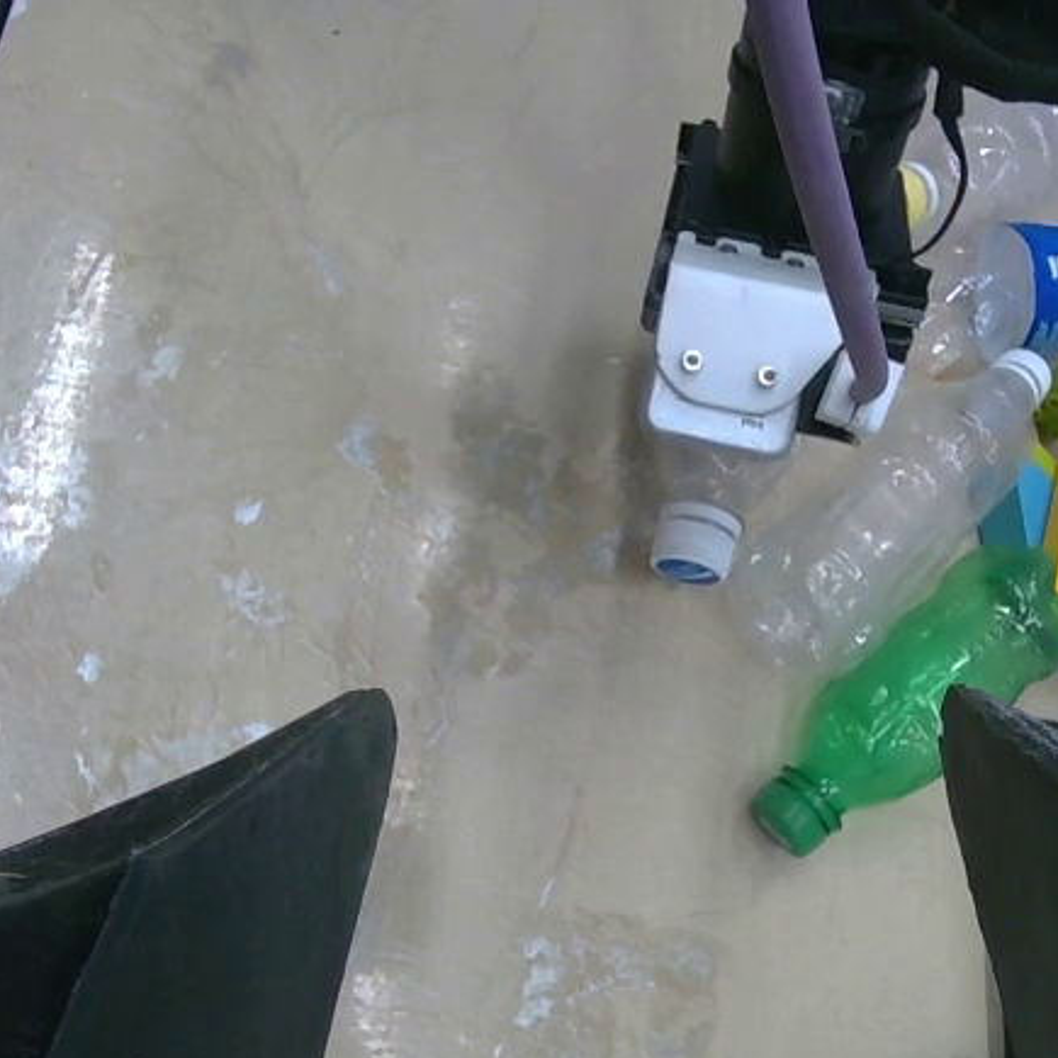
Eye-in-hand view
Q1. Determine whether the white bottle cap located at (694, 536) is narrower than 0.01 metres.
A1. No.

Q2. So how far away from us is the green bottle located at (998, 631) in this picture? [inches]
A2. 15.1 inches.

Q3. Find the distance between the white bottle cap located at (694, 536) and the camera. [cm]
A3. 36.5 centimetres.

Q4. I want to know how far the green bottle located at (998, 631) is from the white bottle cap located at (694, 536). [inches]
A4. 5.1 inches.

